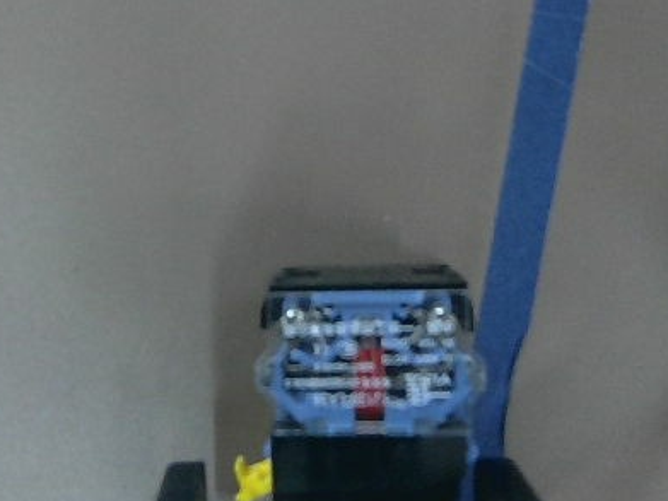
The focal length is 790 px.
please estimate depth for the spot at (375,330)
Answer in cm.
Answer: about 12.5 centimetres
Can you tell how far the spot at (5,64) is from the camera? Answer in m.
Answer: about 0.149 metres
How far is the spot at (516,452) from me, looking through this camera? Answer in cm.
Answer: about 16.0 centimetres
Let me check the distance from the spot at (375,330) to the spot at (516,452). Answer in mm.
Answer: about 53 millimetres
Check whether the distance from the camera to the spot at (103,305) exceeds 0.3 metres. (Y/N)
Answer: N
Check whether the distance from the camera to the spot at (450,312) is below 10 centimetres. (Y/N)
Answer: N
